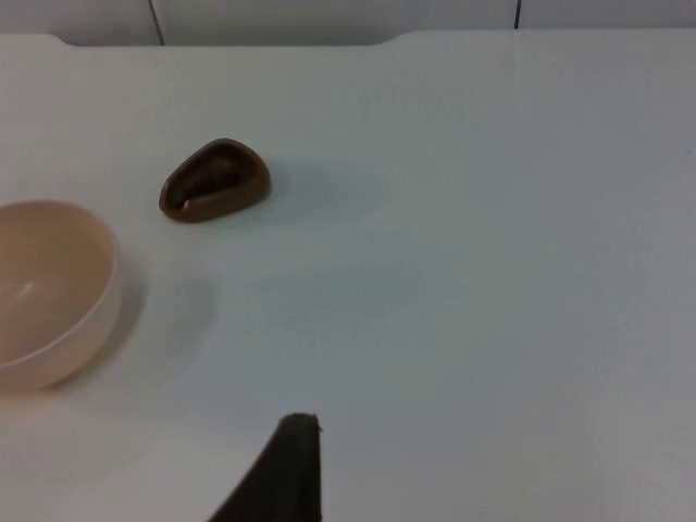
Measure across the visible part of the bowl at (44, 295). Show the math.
Physical span ~ 13.0 cm
Edge pixels: (61, 202), (61, 380)
Apparent span = 380 - 202 = 178 px
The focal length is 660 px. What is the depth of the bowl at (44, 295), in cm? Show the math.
Depth = focal length * physical span / apparent span = 660 * 13.0 / 178 = 48.2 cm
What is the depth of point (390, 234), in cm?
53.6
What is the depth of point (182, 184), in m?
0.55
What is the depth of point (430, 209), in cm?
55.2
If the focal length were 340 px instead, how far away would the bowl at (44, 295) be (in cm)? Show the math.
Depth = focal length * physical span / apparent span = 340 * 13.0 / 178 = 24.8 cm
